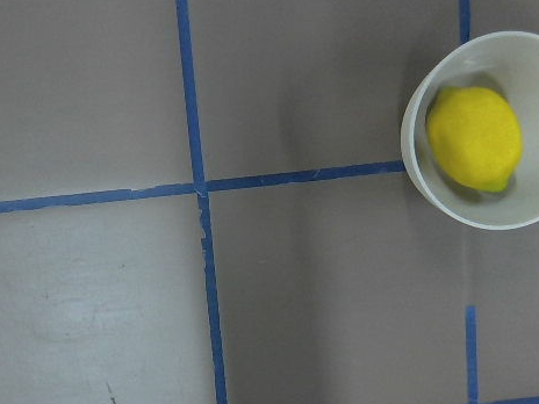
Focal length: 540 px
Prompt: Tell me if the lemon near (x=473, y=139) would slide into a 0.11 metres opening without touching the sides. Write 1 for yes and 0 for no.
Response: 1

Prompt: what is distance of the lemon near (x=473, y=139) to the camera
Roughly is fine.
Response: From the viewpoint of this photo, the lemon near (x=473, y=139) is 0.45 metres away.

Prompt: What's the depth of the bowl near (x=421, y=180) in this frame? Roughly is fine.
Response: The depth of the bowl near (x=421, y=180) is 0.44 metres.

